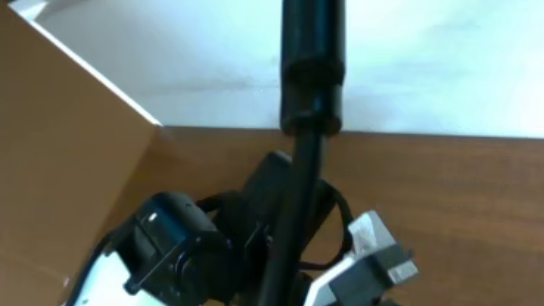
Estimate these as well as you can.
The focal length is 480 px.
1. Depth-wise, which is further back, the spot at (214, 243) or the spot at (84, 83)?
The spot at (84, 83).
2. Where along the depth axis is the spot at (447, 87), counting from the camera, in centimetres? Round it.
62 centimeters.
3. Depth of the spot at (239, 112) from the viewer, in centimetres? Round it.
93 centimeters.
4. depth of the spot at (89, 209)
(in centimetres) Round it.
105 centimeters.
